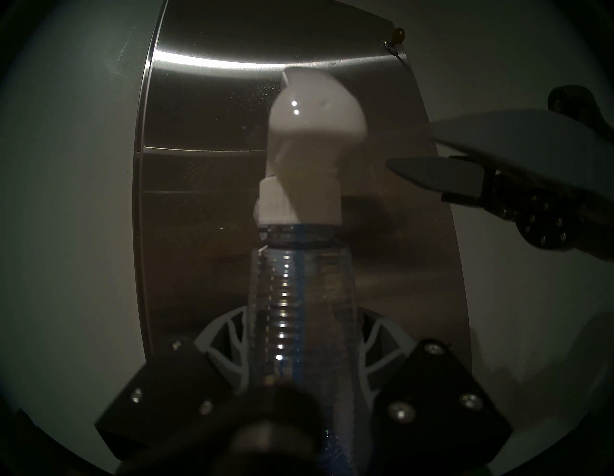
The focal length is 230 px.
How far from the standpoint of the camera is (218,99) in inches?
6.89

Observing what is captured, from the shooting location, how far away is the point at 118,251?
18.1cm

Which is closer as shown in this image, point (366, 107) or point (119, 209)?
point (119, 209)

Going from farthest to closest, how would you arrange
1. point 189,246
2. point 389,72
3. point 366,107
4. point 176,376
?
point 389,72 > point 366,107 > point 189,246 > point 176,376

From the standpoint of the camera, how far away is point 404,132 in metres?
0.25

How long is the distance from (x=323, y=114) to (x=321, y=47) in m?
0.22

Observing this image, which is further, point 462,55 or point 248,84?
point 462,55

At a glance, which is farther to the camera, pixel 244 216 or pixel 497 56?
pixel 497 56

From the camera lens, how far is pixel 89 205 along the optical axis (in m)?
0.17

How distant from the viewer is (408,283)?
0.22m

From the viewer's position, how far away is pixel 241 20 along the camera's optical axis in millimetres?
194

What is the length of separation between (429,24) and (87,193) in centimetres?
75.0

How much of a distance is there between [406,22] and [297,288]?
63.3cm

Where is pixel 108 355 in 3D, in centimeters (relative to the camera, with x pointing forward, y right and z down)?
(16.4, -16.8, 9.9)

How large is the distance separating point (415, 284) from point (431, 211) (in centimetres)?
8.3

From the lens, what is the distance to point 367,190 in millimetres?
215

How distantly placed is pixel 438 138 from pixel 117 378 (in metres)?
0.28

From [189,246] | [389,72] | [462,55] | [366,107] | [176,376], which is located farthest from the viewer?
[462,55]

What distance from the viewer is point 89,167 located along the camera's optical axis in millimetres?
178

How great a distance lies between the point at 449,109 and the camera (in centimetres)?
39.7

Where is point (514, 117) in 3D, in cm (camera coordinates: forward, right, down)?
(7.2, 7.9, -4.6)

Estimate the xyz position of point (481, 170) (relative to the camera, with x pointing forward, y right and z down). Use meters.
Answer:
(0.165, 0.136, -0.053)

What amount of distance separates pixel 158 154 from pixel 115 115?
0.11m
